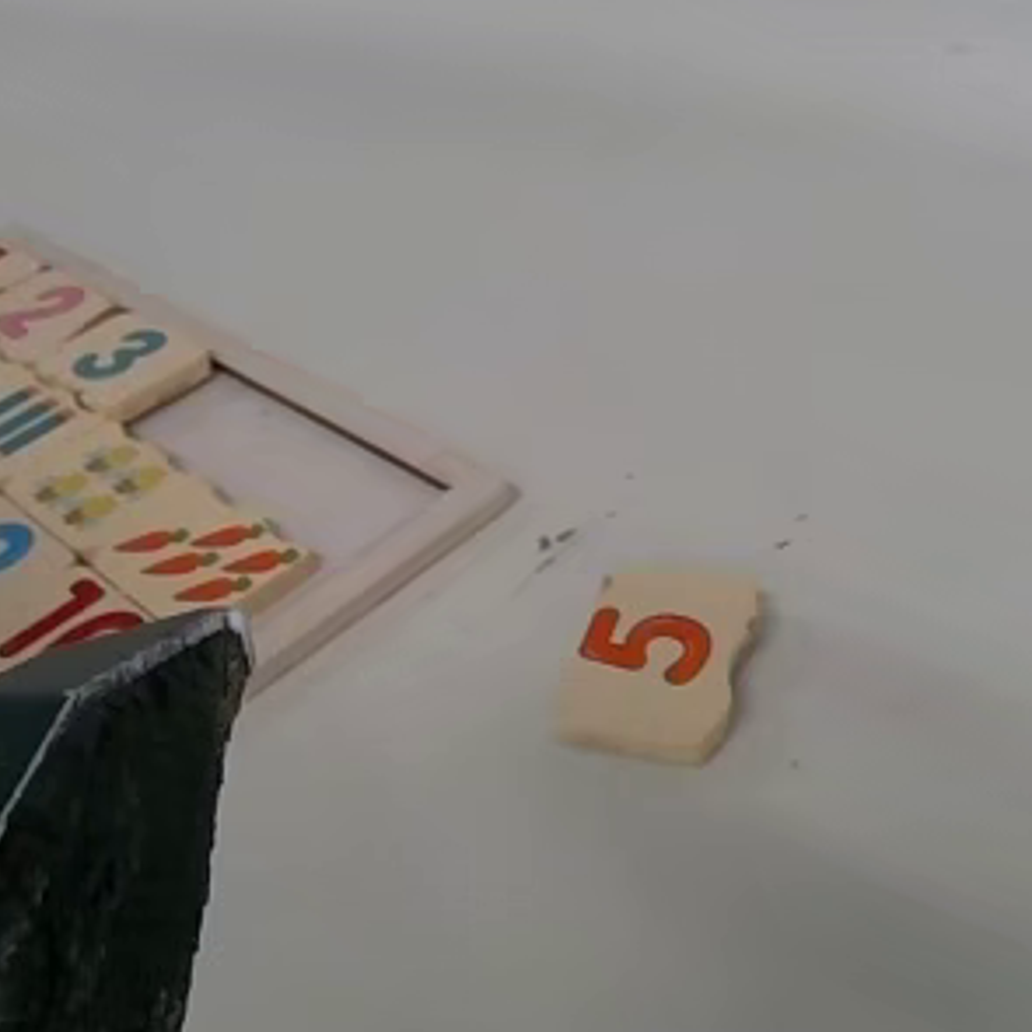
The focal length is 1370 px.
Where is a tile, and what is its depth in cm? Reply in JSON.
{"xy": [645, 694], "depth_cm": 21.0}
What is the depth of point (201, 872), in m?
0.092
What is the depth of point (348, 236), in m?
0.343
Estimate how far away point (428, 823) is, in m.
0.199
